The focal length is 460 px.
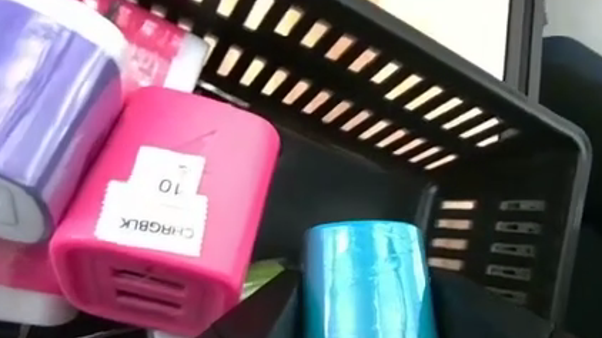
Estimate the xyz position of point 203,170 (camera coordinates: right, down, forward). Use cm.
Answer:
(-1.8, 0.0, 8.5)

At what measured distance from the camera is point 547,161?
13.3 centimetres

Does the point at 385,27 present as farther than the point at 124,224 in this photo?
Yes

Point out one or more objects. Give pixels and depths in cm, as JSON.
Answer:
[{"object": "pink block", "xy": [167, 216], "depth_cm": 7.9}, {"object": "blue plug block", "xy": [365, 280], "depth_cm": 9.2}]

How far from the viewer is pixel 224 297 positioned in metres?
0.08

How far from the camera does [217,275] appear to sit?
0.259 ft

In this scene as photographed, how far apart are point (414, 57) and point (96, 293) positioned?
8.6cm

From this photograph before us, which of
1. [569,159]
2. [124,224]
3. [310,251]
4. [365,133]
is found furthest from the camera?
[365,133]

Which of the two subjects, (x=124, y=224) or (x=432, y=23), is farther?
(x=432, y=23)

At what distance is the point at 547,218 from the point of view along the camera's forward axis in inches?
5.05

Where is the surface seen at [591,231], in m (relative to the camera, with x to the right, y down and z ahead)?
(0.327, 0.070, 0.496)

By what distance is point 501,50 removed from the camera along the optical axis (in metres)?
0.20

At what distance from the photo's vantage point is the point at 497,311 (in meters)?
0.08

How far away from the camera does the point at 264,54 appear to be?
12.3 centimetres

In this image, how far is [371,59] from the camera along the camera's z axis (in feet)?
0.38

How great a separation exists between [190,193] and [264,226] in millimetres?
66

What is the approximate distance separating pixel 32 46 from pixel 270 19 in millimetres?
52

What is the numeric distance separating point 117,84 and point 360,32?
0.06 m
